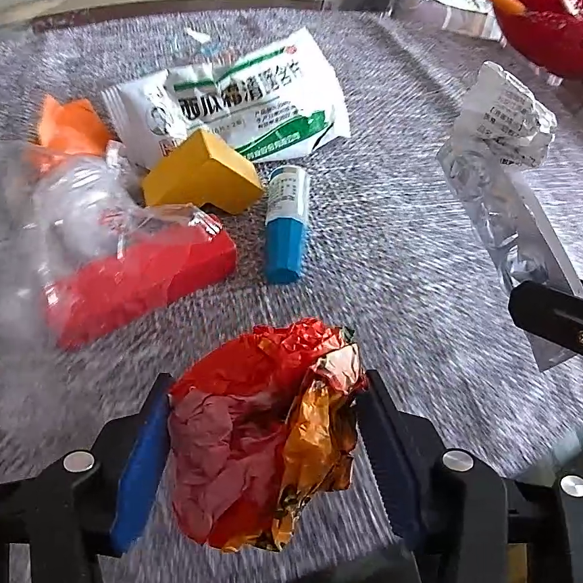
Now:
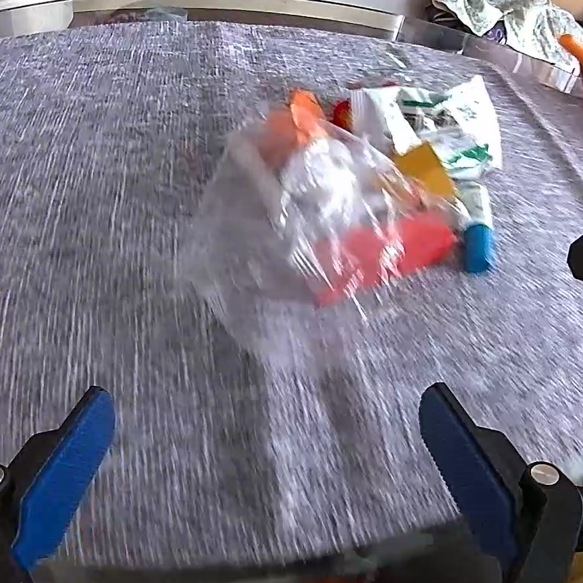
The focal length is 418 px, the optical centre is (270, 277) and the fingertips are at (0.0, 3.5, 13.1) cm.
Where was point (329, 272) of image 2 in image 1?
[63, 314]
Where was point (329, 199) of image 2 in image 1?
[67, 229]
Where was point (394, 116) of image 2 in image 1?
[163, 107]
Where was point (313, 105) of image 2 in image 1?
[85, 114]
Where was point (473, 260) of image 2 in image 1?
[272, 268]
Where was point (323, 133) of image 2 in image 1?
[73, 152]
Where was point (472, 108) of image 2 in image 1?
[286, 71]
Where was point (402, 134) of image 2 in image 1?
[174, 126]
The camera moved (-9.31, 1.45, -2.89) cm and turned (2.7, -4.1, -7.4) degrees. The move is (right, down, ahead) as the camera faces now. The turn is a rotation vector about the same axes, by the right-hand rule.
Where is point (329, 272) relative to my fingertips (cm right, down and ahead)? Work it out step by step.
Same point in image 1: (63, 314)
Lens distortion: large, but it has little effect on this depth
With the camera's turn undone = (63, 314) rotated by (-2.7, 4.1, 7.4) degrees = (94, 308)
Shift in x = 94 − 329 = -235 px
Pixels from centre = 94 − 270 = -176 px
Depth = (focal length × move right − pixels from centre × move ahead) / shift = (418 × (-9.31) − (-176) × (-2.89)) / (-235) = (-3891.58 − 508.64) / (-235) = -4400.22 / (-235) = 18.7 cm
Right of the camera = (x − centre x) × depth / focal length = (329 − 270) × 18.7 / 418 = 2.6 cm
Down from the camera = (y − centre y) × depth / focal length = (272 − 277) × 18.7 / 418 = -0.2 cm
Offset = (right, down, depth) − fingertips = (2.6, -0.2, 18.7) − (0.0, 3.5, 13.1) = (2.6, -3.7, 5.6) cm
Between the fingers? no
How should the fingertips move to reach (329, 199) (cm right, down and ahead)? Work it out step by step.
Same point in image 1: (67, 229)
Lens distortion: large, but it has little effect on this depth
With the camera's turn undone = (67, 229) rotated by (-2.7, 4.1, 7.4) degrees = (110, 227)
Shift in x = 110 − 329 = -219 px
Pixels from centre = 110 − 270 = -160 px
Depth = (focal length × move right − pixels from centre × move ahead) / shift = (418 × (-9.31) − (-160) × (-2.89)) / (-219) = (-3891.58 − 462.4) / (-219) = -4353.98 / (-219) = 19.9 cm
Right of the camera = (x − centre x) × depth / focal length = (329 − 270) × 19.9 / 418 = 2.8 cm
Down from the camera = (y − centre y) × depth / focal length = (199 − 277) × 19.9 / 418 = -3.7 cm
Offset = (right, down, depth) − fingertips = (2.8, -3.7, 19.9) − (0.0, 3.5, 13.1) = (2.8, -7.2, 6.8) cm
Between the fingers? no
